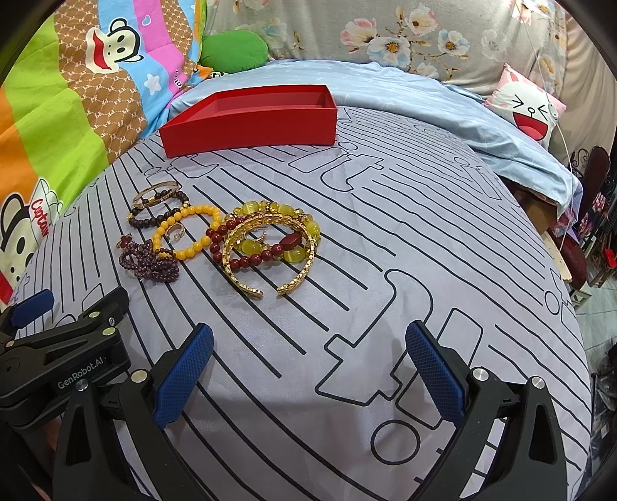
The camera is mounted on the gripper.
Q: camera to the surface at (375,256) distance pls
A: 6.4 inches
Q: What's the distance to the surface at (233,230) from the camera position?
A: 6.6 inches
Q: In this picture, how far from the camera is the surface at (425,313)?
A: 5.2 inches
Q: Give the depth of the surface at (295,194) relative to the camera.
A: 8.2 inches
